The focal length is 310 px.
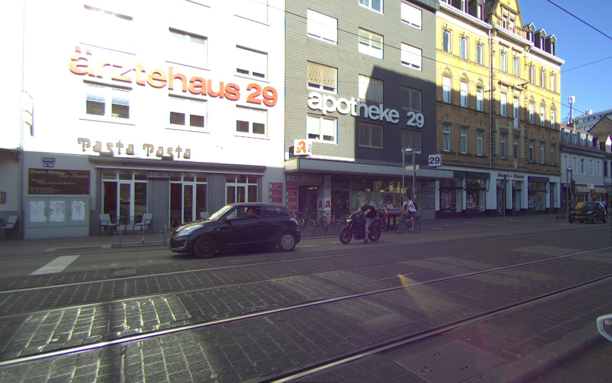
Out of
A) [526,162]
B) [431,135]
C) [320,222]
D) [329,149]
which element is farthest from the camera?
[526,162]

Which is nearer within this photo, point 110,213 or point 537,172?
point 110,213

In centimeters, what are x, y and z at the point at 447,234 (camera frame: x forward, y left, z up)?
(1336, -591, -167)

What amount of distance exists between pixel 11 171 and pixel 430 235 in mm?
16793

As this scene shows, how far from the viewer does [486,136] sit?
2845 centimetres

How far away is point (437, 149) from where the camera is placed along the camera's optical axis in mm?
24970

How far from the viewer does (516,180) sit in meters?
31.5

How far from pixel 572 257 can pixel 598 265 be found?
90 cm

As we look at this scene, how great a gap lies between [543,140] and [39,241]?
42.3 metres

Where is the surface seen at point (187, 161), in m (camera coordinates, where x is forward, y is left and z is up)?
(15.12, 5.83, 1.51)

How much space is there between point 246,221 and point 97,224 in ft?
28.3

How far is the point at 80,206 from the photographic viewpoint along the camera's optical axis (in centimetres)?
1274

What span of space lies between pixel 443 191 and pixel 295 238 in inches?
786

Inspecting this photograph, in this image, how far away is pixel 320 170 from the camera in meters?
18.7

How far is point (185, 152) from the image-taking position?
50.0 ft

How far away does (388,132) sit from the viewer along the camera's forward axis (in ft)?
72.9

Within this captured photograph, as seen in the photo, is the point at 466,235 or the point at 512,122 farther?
the point at 512,122

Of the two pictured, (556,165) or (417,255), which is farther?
(556,165)

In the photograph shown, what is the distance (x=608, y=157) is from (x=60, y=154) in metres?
60.2

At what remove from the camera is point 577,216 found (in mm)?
22720

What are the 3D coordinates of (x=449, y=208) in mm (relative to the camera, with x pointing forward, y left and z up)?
(30007, -13527, -1314)

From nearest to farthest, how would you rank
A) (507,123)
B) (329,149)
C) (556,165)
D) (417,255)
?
(417,255) < (329,149) < (507,123) < (556,165)

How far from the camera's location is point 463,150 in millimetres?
27019
